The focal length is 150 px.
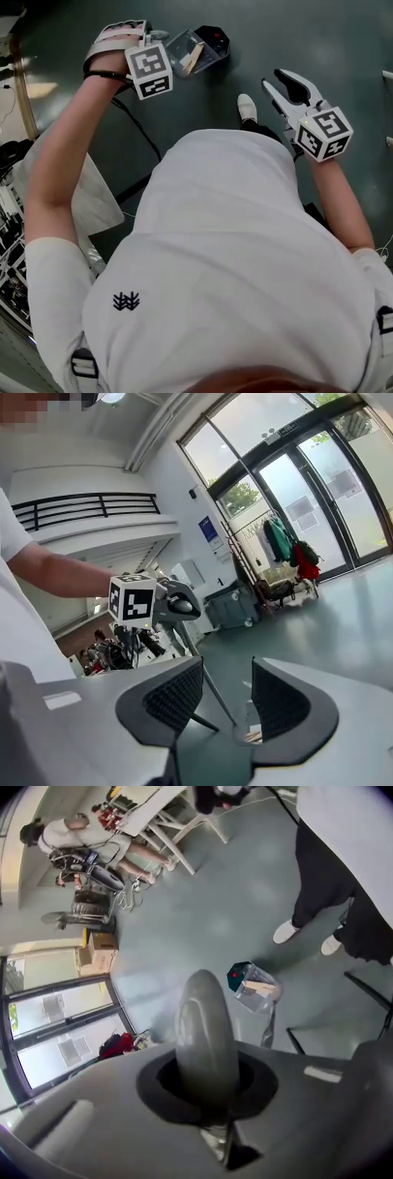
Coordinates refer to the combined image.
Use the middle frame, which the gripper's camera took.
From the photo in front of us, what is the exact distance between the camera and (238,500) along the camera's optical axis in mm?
2340

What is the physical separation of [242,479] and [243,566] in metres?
1.580

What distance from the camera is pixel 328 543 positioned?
162.0 centimetres

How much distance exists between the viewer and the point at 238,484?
222.4 cm

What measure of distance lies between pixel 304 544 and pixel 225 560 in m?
1.418

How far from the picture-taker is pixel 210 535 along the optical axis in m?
2.675

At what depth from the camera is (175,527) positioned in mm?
3110

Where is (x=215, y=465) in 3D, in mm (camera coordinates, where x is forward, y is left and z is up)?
(2308, -256, 2381)

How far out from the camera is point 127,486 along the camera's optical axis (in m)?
2.844

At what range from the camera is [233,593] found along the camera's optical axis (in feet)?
7.512

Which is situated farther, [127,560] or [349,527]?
[127,560]

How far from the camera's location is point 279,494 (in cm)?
185.8

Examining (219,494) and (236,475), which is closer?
(236,475)

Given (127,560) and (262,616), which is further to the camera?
(127,560)

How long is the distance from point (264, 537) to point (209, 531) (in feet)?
3.753

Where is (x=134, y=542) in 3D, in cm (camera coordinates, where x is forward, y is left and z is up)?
(254.3, 113.4, 82.2)

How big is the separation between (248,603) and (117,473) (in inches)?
159.46
